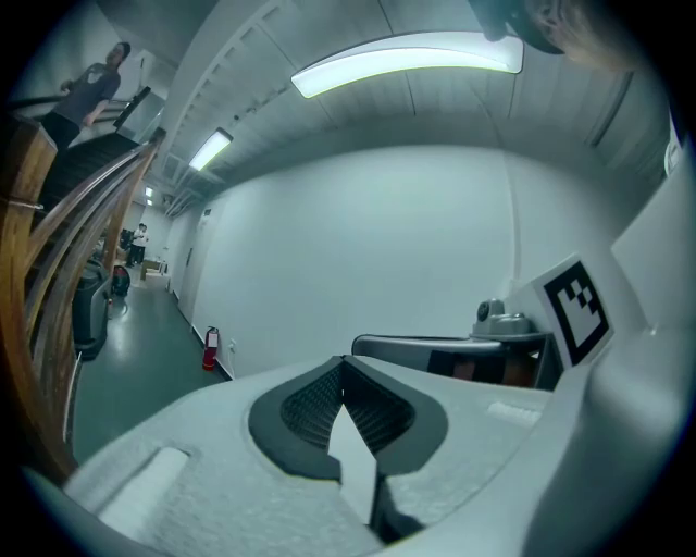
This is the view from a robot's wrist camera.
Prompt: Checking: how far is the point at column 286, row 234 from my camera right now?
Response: Roughly 45.7 in from the viewpoint.

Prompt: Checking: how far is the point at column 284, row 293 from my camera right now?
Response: Roughly 41.4 in from the viewpoint.

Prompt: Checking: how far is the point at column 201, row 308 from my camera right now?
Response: Roughly 62.7 in from the viewpoint.

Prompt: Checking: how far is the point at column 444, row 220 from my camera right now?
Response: Roughly 28.6 in from the viewpoint.

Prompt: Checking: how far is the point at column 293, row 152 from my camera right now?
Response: Roughly 55.9 in from the viewpoint.

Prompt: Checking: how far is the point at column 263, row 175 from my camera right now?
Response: Roughly 61.2 in from the viewpoint.

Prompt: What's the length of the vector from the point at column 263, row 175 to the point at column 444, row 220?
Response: About 72.5 in, straight-line.

